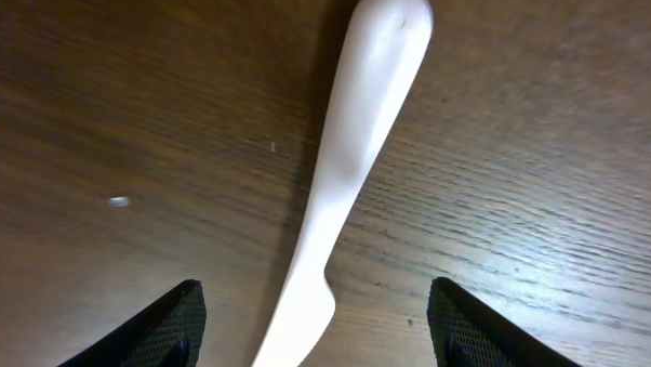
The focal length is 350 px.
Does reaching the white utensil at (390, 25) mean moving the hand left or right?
Right.
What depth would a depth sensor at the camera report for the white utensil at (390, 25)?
3.6 inches.
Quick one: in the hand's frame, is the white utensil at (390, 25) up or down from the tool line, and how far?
Up 2.6 inches.
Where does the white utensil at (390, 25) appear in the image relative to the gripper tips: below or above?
Above.
